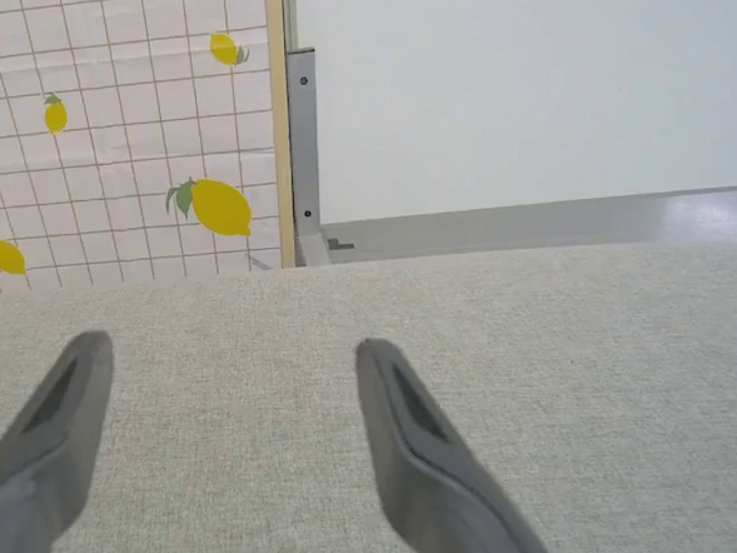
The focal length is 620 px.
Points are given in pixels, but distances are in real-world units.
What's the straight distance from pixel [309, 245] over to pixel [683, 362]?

About 74.3 cm, straight-line.

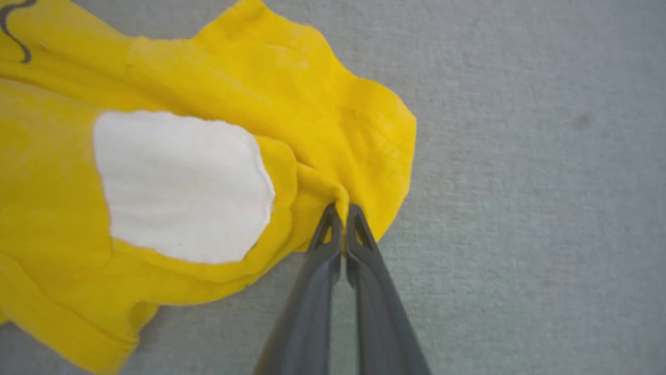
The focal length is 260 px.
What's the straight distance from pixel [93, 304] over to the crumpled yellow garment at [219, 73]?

About 10.7 cm, straight-line.

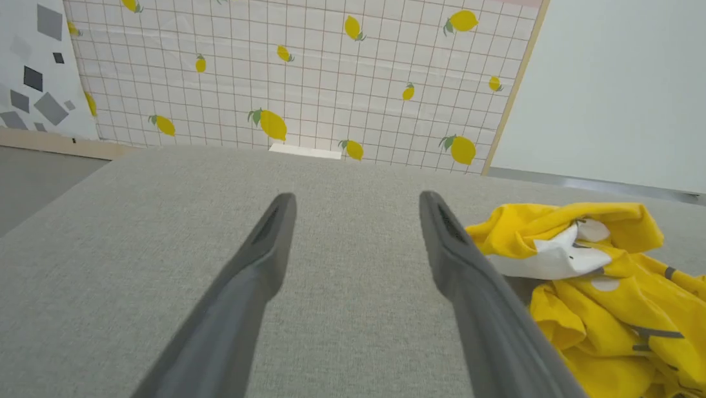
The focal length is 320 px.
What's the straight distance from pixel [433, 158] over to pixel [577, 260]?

About 79.2 cm, straight-line.

